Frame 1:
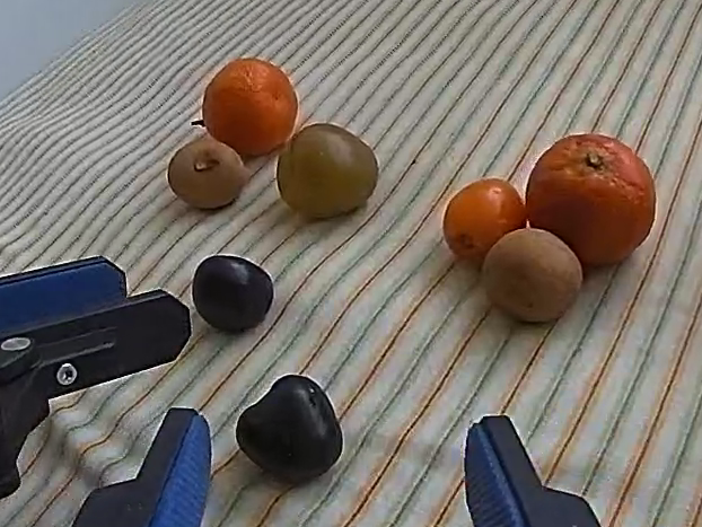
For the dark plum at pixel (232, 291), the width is 2.5 cm.
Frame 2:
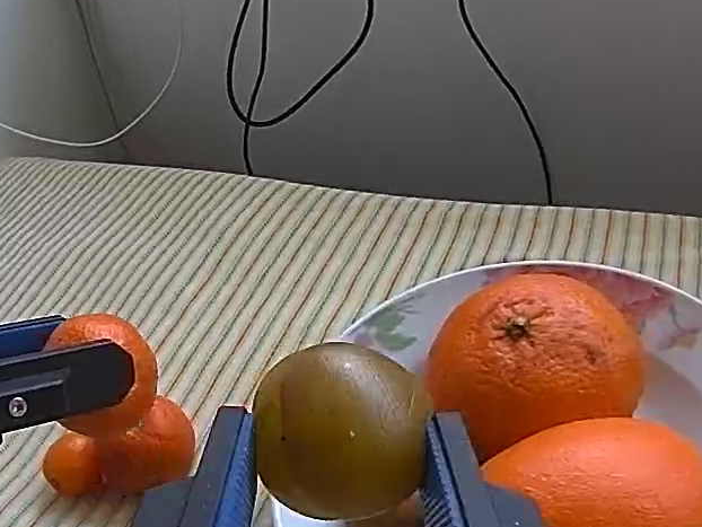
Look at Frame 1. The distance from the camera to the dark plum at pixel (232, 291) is 20.3 cm.
